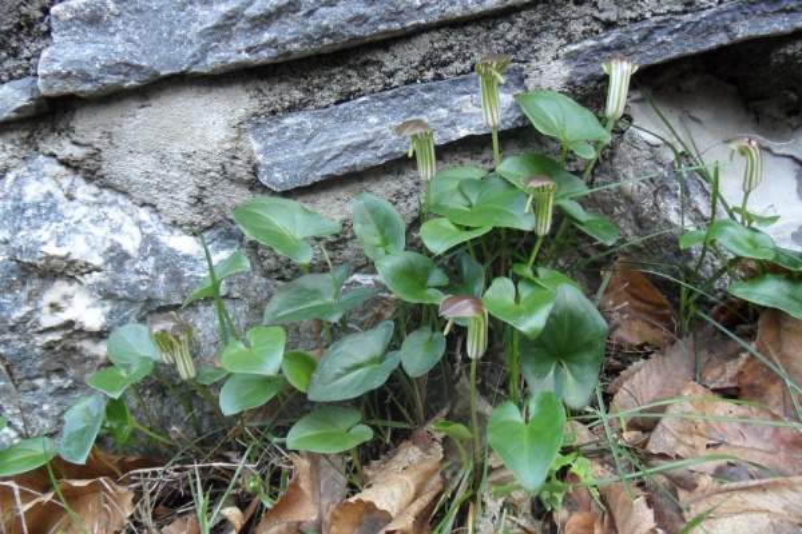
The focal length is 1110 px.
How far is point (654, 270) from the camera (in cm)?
75.0
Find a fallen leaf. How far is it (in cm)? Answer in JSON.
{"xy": [636, 310], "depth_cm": 75.0}
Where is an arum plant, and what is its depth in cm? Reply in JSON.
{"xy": [491, 94], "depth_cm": 67.6}
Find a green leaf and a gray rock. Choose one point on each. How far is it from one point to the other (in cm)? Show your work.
Green leaf: at (567, 350), depth: about 64.5 cm
Gray rock: at (373, 130), depth: about 70.8 cm
Offset in the image plane: about 17.7 cm
Depth offset = 70.8 - 64.5 = 6.3 cm
Straight-line distance = sqrt(offset in the image plane^2 + depth offset^2) = sqrt(17.7^2 + 6.3^2) = 18.8 cm
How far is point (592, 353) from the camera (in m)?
0.639
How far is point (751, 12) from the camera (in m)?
0.712
